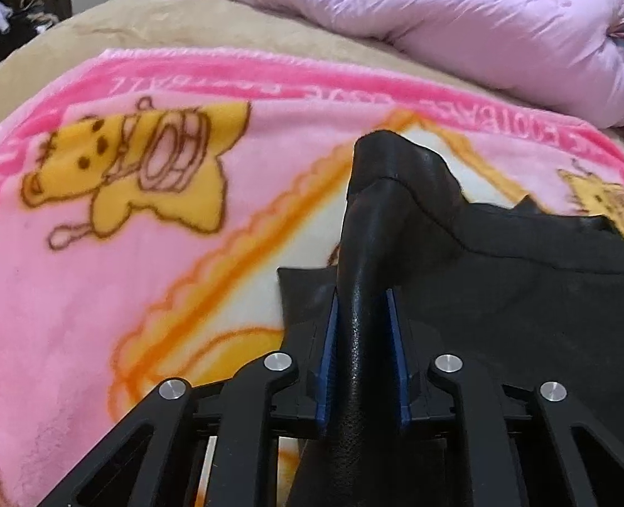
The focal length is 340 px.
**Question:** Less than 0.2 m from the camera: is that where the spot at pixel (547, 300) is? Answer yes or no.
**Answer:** Yes.

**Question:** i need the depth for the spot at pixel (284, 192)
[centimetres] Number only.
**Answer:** 27.0

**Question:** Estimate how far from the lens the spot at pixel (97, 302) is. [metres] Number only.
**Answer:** 0.182

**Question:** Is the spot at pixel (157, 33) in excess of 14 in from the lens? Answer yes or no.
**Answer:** Yes.

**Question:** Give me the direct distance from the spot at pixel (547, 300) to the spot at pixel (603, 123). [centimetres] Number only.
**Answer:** 85.4

